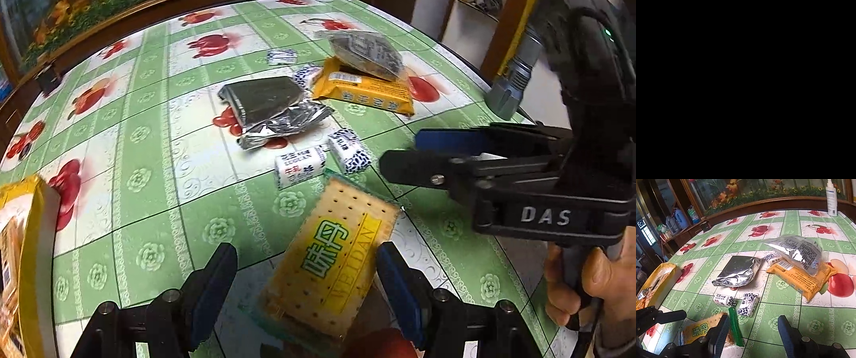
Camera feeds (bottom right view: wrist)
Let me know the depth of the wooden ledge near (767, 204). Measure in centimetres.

105.0

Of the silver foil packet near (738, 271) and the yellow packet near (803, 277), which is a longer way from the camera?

silver foil packet

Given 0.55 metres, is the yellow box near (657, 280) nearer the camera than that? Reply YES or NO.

YES

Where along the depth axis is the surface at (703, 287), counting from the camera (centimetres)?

23.9

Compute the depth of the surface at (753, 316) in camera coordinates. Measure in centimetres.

15.0

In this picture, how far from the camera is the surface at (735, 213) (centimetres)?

122.5

